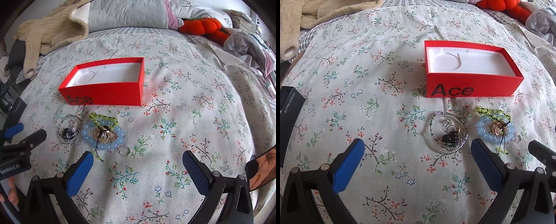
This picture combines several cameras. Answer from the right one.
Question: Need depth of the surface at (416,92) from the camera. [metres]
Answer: 0.22

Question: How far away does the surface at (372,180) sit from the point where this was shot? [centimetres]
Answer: 15

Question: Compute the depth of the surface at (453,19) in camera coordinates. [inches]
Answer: 14

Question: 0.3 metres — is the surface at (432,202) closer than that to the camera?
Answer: Yes

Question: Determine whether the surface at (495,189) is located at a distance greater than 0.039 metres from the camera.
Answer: Yes

